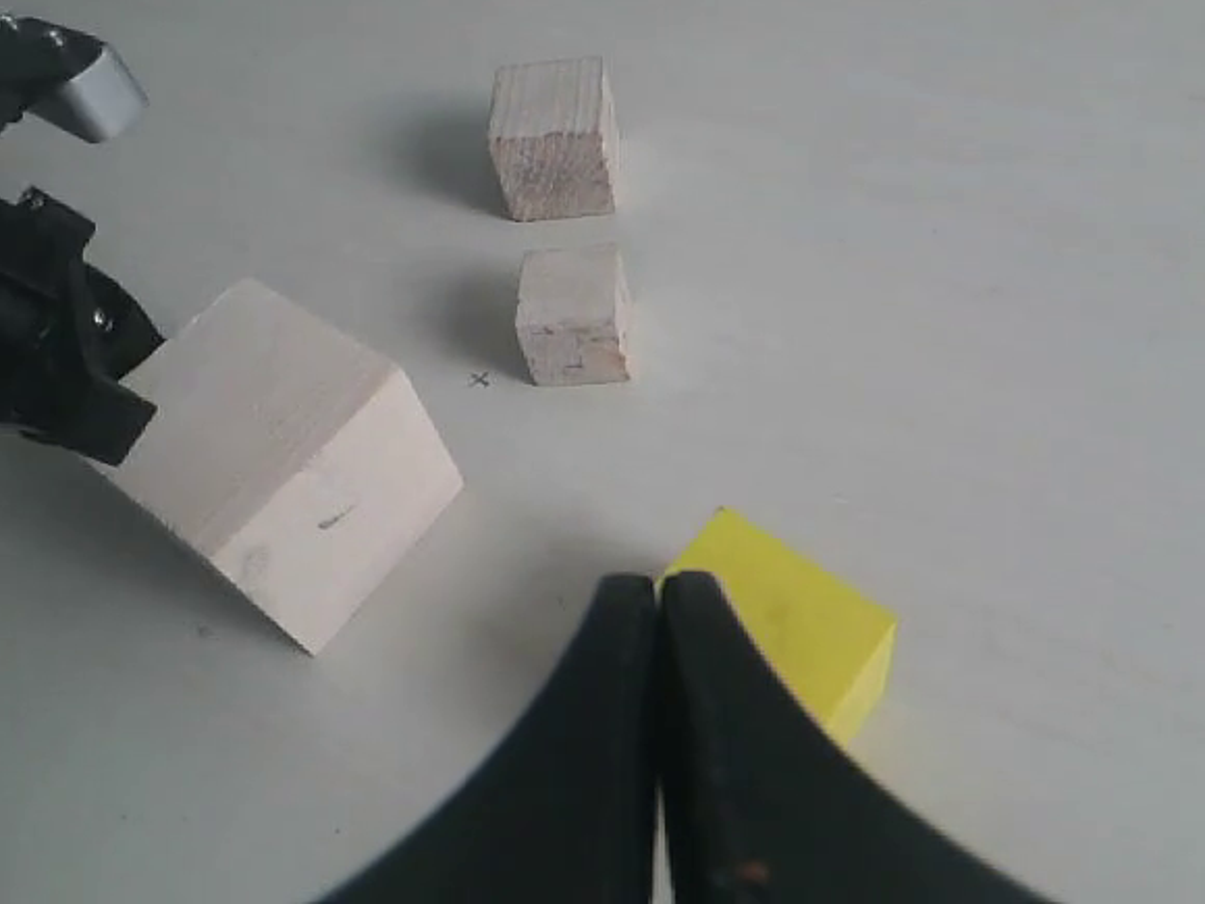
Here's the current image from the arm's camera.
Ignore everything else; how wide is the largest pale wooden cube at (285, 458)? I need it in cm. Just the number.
10.9

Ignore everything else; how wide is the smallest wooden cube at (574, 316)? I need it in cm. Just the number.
4.3

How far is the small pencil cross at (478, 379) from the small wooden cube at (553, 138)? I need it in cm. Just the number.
10.6

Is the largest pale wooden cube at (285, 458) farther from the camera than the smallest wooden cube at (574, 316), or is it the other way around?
smallest wooden cube

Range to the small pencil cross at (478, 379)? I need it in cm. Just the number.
42.3

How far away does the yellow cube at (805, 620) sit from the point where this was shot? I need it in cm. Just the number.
28.1

